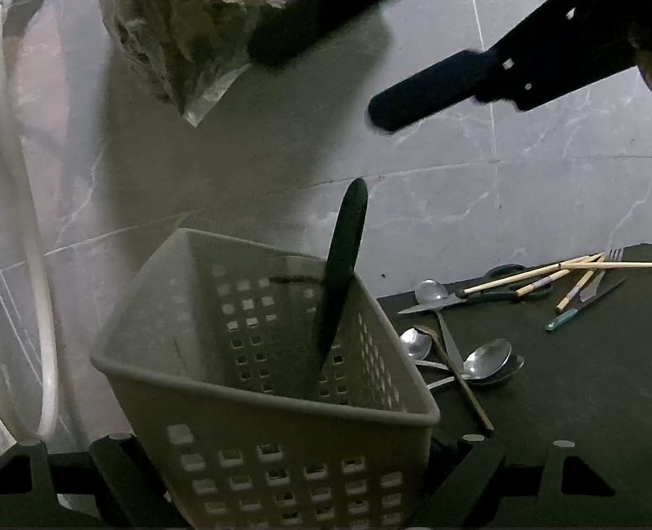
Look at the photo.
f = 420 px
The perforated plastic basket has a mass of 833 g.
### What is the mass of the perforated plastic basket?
833 g

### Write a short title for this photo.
Plastic basket beside scattered cutlery

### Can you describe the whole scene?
A pale plastic basket with square holes stands in front of a grey marbled wall, with a dark-handled item inside it. To the right, spoons, a fork, chopsticks and other utensils are scattered on a dark surface. Black gripper parts show along the bottom edge, and another dark device reaches in from the top right.

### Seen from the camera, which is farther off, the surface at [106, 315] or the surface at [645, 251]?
the surface at [645, 251]

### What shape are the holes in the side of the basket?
Roughly square

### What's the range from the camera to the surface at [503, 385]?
about 11.7 in

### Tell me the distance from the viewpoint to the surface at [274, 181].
about 16.4 in

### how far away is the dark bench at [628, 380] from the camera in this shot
about 10.6 in

